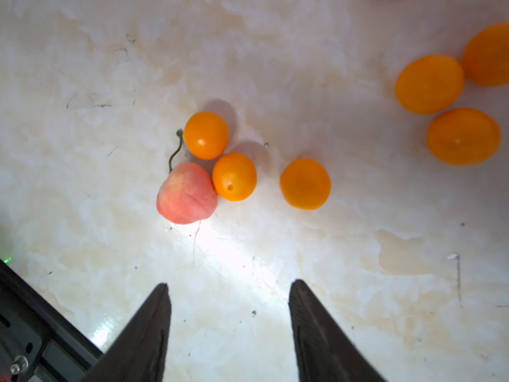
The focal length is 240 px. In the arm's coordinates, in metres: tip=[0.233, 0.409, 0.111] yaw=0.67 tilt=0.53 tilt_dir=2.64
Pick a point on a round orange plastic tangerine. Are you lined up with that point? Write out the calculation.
Round orange plastic tangerine: pixel (463, 135)
Going straight down, the gripper lands at: (255, 229)
Error right in the image ≈ 0.121 m
Error up in the image ≈ 0.062 m
Image right, in the arm's axes = (cos(yaw), sin(yaw)) = (cos(0.67), sin(0.67)) = (0.784, 0.621)
Image up, in the arm's axes = (-sin(yaw), cos(yaw)) = (-0.621, 0.784)
Move = error right * image right + error up * image up = 0.121 * (0.784, 0.621) + 0.062 * (-0.621, 0.784) = (0.056, 0.124) m
New position = tip + move = (0.233, 0.409) + (0.056, 0.124) = (0.289, 0.533) m
Length of the move = sqrt(0.056^2 + 0.124^2) = 0.136 m
Lined up (within 0.02 m)? 0.136 >= 0.02, so no
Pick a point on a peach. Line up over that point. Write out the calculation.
Peach: pixel (188, 195)
Going straight down, the gripper lands at: (255, 229)
Error right in the image ≈ -0.040 m
Error up in the image ≈ 0.029 m
Image right, in the arm's axes = (cos(yaw), sin(yaw)) = (cos(0.67), sin(0.67)) = (0.784, 0.621)
Image up, in the arm's axes = (-sin(yaw), cos(yaw)) = (-0.621, 0.784)
Move = error right * image right + error up * image up = -0.040 * (0.784, 0.621) + 0.029 * (-0.621, 0.784) = (-0.049, -0.002) m
New position = tip + move = (0.233, 0.409) + (-0.049, -0.002) = (0.184, 0.407) m
Length of the move = sqrt((-0.049)^2 + (-0.002)^2) = 0.049 m
Lined up already (within 0.02 m)? 0.049 >= 0.02, so no
